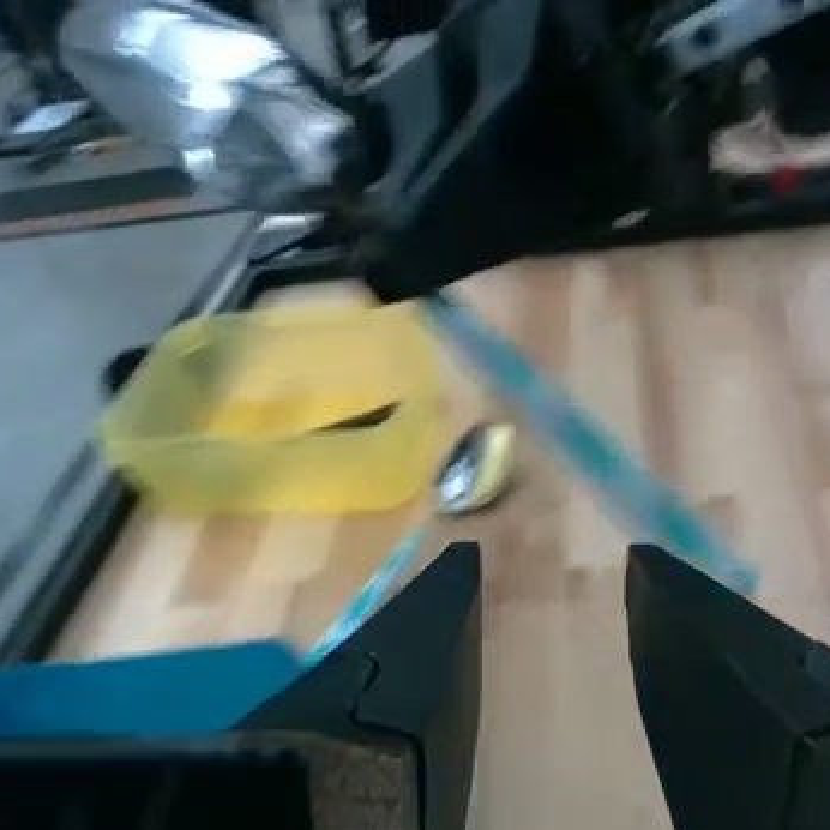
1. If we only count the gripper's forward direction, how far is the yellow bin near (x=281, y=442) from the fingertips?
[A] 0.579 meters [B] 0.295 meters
B
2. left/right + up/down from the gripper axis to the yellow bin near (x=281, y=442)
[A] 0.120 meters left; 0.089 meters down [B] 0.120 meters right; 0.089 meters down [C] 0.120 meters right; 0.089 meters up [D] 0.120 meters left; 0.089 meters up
A
